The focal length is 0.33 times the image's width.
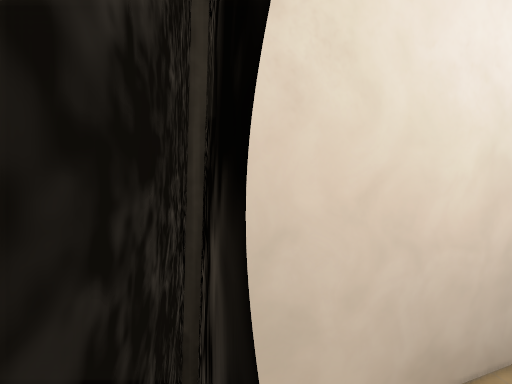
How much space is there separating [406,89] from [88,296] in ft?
3.42

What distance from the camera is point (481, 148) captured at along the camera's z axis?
2.936 ft

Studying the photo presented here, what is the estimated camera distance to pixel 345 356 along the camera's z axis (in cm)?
76.1

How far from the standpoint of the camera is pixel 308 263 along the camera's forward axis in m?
0.68

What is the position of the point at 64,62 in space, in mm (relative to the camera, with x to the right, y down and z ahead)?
(-64, -43, 63)

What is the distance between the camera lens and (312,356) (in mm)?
716

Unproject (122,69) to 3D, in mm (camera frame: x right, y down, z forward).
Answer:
(-76, -70, 107)

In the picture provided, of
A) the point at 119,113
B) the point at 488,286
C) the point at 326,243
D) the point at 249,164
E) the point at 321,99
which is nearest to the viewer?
the point at 119,113

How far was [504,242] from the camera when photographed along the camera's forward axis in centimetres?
100.7

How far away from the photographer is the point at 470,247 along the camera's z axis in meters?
0.93

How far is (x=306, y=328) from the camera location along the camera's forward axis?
698 millimetres

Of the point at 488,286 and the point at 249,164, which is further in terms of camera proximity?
the point at 488,286

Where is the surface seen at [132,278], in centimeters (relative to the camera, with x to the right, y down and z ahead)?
(-8.8, 6.1, 13.3)

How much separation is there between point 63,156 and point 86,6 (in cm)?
6.1

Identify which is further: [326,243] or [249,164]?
[326,243]

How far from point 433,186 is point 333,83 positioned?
64.5cm

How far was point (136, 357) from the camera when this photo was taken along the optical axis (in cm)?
14.7

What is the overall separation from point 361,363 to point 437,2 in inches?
59.27

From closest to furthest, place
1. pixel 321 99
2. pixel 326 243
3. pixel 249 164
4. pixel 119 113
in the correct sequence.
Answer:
pixel 119 113
pixel 249 164
pixel 321 99
pixel 326 243

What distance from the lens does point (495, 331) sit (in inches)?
41.28

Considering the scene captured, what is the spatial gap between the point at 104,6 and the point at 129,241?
12.6 cm

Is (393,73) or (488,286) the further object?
(488,286)

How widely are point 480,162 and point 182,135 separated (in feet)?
4.37
